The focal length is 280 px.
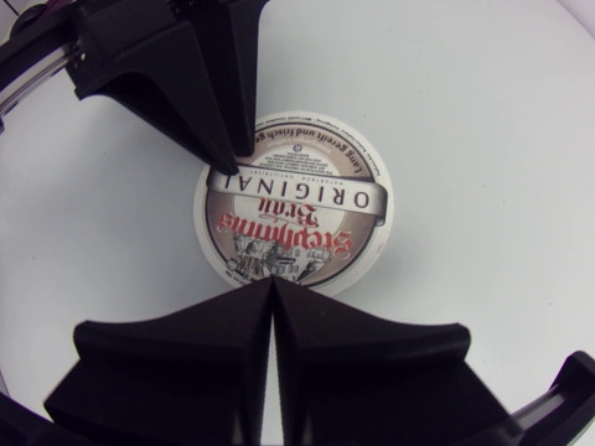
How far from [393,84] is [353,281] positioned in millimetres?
116

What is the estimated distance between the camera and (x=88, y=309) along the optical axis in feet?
0.435

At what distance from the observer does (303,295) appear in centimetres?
9.7

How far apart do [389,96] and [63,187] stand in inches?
9.11

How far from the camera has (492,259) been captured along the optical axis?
12.2cm

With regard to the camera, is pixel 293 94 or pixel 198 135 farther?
pixel 293 94

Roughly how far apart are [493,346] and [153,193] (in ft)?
0.676

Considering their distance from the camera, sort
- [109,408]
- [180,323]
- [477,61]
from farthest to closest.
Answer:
1. [477,61]
2. [180,323]
3. [109,408]

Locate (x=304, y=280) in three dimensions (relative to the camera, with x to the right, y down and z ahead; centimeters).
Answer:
(0.3, 2.6, 12.8)

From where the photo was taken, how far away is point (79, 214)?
0.147 m

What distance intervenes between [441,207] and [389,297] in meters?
0.053

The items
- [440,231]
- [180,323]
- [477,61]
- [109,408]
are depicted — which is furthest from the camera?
[477,61]

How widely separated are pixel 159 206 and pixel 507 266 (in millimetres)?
195

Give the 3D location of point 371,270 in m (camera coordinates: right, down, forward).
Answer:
(0.034, 0.022, 0.127)

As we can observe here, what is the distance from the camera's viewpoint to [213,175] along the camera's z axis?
0.143 metres

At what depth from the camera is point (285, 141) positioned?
0.475 ft

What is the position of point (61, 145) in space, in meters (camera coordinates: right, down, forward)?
(-0.192, -0.061, 0.164)

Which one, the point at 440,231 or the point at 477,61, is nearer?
the point at 440,231

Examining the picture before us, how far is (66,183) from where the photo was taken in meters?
0.154

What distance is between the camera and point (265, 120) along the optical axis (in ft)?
0.488

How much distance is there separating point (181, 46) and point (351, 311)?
0.323 ft

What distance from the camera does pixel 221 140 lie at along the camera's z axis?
111mm

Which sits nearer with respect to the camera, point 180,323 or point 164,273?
point 180,323
